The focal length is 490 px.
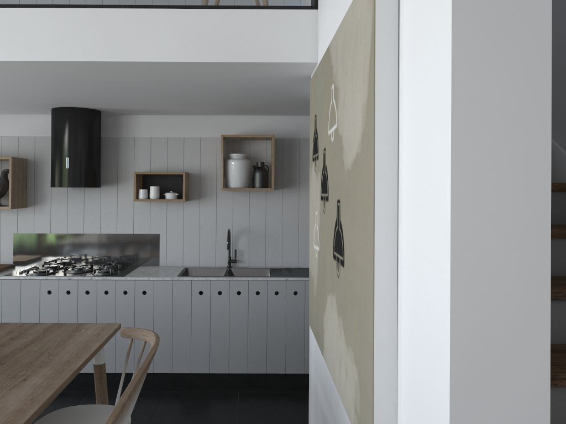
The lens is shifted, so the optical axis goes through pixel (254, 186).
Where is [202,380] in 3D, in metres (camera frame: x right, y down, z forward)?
(-0.42, 1.57, 3.94)

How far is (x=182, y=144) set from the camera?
14.8 feet

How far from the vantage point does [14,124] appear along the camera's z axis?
4.52 metres

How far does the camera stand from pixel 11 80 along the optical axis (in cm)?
311

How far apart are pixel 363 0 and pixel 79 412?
2065 mm

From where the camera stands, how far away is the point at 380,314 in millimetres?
1153

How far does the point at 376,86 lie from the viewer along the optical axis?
1.16 m

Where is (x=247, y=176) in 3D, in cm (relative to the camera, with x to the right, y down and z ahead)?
(-7, -8, 431)

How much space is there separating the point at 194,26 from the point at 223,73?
1.17ft

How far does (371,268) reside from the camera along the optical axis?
117 centimetres

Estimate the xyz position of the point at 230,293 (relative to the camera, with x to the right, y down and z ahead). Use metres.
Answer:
(-0.20, 0.87, 3.94)

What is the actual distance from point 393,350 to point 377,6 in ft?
2.67

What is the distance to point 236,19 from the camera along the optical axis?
8.60 feet

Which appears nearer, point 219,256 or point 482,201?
point 482,201

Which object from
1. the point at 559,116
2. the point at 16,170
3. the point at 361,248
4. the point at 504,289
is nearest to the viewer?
the point at 504,289

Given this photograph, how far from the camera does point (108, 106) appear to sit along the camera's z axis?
408cm

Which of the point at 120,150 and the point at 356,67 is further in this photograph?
the point at 120,150

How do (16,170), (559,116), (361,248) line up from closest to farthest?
(361,248)
(559,116)
(16,170)

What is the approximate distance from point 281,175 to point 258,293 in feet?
3.64

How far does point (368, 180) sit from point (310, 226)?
48.1 inches

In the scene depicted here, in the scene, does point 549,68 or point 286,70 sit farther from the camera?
point 286,70

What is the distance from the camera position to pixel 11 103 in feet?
12.9

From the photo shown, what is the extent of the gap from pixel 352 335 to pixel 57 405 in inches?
121
